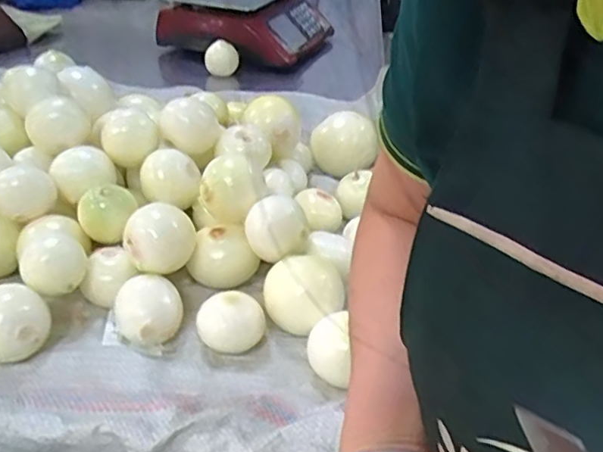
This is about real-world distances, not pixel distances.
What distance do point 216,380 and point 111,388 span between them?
0.10 metres

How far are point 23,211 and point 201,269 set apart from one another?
21.3 centimetres

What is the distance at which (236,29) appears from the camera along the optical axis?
1.29 metres

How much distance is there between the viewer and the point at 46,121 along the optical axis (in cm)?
70.5

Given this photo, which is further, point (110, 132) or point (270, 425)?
point (110, 132)

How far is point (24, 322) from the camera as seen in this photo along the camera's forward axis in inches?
22.03

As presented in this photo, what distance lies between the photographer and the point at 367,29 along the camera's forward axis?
278.5 cm

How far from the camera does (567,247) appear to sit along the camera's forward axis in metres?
0.22

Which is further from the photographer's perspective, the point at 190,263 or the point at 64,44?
the point at 64,44

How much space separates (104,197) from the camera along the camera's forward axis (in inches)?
25.80

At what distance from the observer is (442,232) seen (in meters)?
0.26

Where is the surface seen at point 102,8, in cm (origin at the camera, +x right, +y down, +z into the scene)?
(-61.9, -67.6, 182.6)

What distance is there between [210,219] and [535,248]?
531 millimetres

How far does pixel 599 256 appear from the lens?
20.7 centimetres

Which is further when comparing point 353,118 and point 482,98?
point 353,118

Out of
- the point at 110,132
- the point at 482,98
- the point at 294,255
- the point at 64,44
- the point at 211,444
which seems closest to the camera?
the point at 482,98

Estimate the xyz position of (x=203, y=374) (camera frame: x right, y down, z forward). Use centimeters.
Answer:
(-9.5, 14.3, 56.2)

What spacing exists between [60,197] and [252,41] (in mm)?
783

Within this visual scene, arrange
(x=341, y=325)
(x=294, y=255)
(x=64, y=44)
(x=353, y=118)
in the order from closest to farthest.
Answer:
1. (x=341, y=325)
2. (x=294, y=255)
3. (x=353, y=118)
4. (x=64, y=44)

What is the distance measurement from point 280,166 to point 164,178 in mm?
168

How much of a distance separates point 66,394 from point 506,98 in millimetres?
464

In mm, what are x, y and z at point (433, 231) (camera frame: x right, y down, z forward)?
(59, 2, 260)

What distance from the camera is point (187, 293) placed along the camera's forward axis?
2.211 ft
